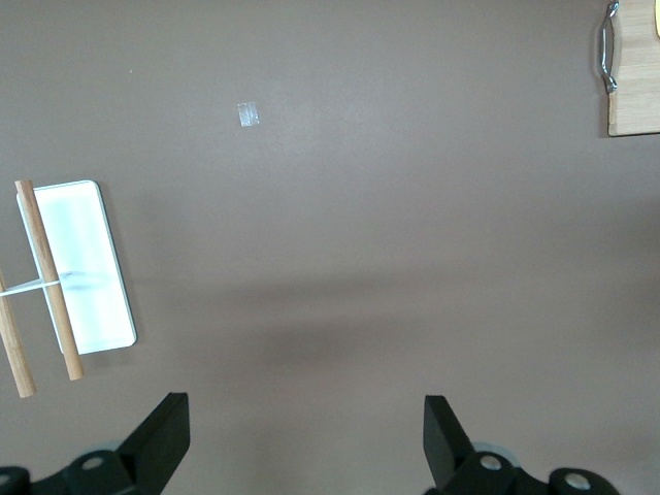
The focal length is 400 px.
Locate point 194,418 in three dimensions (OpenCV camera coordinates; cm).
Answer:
(-21.5, 25.8, 61.6)

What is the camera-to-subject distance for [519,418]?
642mm

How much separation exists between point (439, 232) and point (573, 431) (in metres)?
0.408

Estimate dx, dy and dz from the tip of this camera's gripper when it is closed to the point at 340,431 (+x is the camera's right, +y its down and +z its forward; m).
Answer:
(0.022, 0.222, 0.467)

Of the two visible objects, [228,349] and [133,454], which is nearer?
[133,454]

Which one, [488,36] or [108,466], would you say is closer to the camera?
[108,466]

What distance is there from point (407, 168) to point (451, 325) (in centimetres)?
24.6

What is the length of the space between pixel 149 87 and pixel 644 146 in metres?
0.708

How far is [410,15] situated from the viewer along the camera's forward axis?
53.6cm

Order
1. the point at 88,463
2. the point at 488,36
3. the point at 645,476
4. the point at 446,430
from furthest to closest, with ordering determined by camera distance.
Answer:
the point at 645,476
the point at 488,36
the point at 446,430
the point at 88,463

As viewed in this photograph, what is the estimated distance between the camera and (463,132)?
0.564 m

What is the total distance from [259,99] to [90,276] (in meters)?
0.348

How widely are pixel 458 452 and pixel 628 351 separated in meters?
0.684

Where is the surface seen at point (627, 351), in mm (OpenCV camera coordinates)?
(469, 158, 632)

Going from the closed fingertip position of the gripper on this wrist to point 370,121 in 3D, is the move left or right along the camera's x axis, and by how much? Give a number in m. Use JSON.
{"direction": "right", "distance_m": 0.062}

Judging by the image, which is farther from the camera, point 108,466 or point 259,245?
point 259,245

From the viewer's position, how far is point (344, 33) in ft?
1.757

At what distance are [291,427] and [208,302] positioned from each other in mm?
236

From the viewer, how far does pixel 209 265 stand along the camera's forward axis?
1.897 feet

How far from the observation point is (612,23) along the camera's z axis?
0.548 metres

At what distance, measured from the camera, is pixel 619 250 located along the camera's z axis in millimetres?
604

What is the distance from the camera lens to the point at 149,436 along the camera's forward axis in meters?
0.118

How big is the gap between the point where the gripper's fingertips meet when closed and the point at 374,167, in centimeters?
44.7

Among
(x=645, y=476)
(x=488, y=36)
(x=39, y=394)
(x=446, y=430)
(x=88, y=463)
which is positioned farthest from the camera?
(x=645, y=476)

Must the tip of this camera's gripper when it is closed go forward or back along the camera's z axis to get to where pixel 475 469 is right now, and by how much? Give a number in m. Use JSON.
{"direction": "back", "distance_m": 0.063}

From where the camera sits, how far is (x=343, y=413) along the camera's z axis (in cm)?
62.6

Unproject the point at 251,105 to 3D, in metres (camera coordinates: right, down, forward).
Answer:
(-0.112, -0.200, 0.545)
